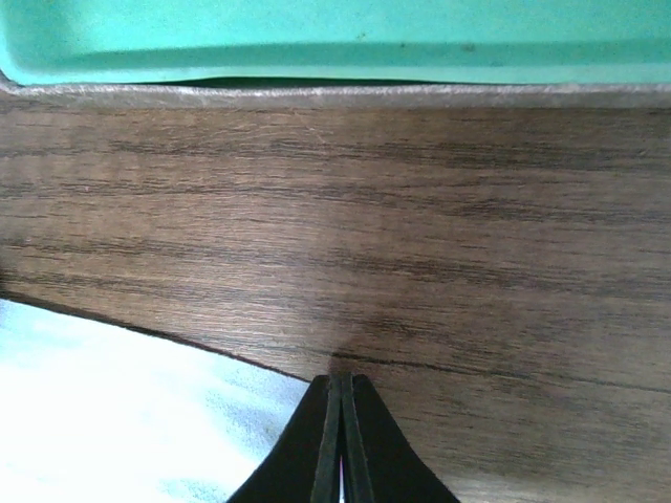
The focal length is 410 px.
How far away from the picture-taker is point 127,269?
10.3 centimetres

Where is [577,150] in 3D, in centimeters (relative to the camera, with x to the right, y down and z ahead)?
(4.9, -2.0, 8.1)

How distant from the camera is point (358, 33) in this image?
8.3 centimetres

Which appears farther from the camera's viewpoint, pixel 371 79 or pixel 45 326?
pixel 45 326

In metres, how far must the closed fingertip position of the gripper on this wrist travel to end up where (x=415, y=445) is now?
0.022

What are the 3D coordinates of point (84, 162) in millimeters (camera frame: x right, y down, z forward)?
(-62, -22, 101)

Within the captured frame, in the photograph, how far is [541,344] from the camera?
88 mm

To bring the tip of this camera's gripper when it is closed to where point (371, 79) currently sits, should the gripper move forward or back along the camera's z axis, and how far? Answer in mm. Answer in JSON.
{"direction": "back", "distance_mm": 26}

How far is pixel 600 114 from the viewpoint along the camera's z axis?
3.14 inches

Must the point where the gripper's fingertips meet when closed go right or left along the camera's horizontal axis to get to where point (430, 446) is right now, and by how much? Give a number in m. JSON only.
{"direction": "right", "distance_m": 0.021}

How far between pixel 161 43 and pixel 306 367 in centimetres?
8.1

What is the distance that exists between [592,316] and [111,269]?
0.371 ft

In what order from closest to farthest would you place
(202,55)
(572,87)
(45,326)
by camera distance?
(572,87)
(202,55)
(45,326)

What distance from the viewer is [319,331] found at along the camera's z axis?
96 mm

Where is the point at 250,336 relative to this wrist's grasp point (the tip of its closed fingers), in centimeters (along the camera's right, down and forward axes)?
(-2.2, -1.4, 0.5)

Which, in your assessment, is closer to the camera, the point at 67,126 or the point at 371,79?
the point at 371,79

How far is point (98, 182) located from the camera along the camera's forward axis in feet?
0.331

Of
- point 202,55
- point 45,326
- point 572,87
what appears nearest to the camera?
point 572,87

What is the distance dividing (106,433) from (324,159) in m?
0.095

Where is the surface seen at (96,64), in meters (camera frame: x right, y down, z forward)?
(-0.051, -0.041, 0.088)

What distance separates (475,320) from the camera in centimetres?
9.0

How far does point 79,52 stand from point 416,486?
0.359ft

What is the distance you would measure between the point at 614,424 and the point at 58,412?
0.141m

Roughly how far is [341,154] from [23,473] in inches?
5.13

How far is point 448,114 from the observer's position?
3.31 inches

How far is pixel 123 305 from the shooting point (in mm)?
105

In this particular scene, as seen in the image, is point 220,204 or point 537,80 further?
point 220,204
